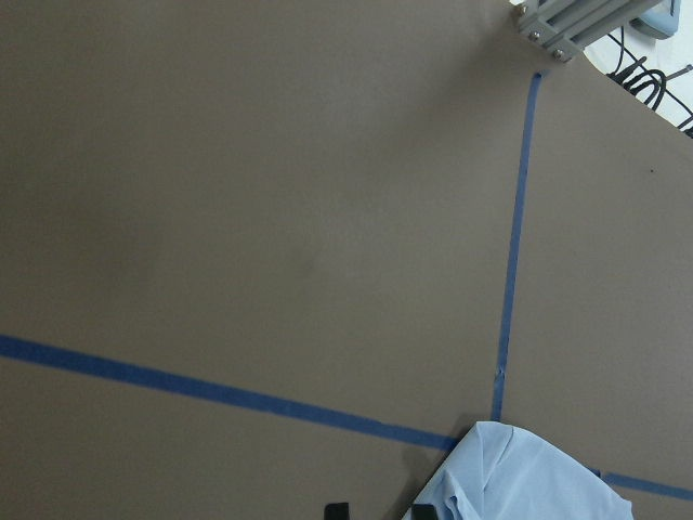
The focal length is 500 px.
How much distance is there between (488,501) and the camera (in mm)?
386

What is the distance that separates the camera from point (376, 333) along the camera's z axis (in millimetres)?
344

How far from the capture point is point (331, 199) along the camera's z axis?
33.3cm

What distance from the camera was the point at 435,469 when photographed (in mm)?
363

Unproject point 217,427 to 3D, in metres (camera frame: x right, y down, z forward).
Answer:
(-0.073, 0.093, 0.285)

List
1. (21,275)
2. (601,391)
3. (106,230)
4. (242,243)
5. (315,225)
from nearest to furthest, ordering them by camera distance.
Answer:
(21,275) < (106,230) < (242,243) < (315,225) < (601,391)

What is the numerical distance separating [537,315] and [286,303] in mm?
232

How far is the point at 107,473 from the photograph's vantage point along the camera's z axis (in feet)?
0.84

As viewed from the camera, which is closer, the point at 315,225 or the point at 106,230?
the point at 106,230

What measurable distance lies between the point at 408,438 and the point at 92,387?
206mm

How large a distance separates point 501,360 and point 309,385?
17.2 centimetres

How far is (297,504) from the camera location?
30.6 cm

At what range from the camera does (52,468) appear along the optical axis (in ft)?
0.80

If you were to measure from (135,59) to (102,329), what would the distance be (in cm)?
14.8

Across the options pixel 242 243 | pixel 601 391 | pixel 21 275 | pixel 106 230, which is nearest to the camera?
pixel 21 275

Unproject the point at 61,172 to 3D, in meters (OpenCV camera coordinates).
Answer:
(-0.144, -0.045, 0.253)

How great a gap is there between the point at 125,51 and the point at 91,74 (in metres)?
0.02

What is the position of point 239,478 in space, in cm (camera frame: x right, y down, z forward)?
(-6.2, 12.4, 28.9)

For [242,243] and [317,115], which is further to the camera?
[317,115]

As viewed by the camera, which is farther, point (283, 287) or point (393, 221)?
point (393, 221)

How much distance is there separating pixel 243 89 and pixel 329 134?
0.06 meters

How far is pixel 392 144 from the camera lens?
362 millimetres

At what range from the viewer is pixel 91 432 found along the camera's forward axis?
252 millimetres
